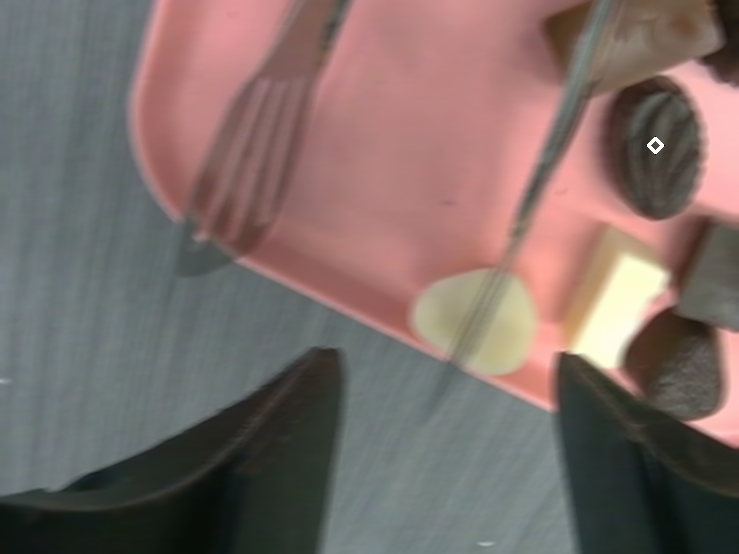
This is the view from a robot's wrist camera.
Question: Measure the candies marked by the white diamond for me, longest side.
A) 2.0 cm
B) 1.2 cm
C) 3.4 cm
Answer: C

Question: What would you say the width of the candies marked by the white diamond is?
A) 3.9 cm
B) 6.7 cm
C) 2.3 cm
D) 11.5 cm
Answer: C

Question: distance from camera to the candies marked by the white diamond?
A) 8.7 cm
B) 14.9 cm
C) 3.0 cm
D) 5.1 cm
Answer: B

